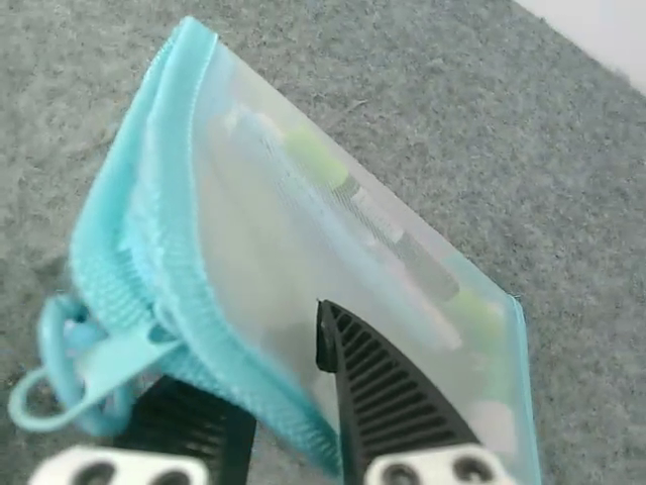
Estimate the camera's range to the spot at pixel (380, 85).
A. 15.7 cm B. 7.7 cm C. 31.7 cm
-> C
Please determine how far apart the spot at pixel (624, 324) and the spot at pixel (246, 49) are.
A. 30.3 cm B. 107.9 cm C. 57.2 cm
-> A
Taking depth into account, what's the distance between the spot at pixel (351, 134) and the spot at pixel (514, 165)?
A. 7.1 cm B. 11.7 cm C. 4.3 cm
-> B
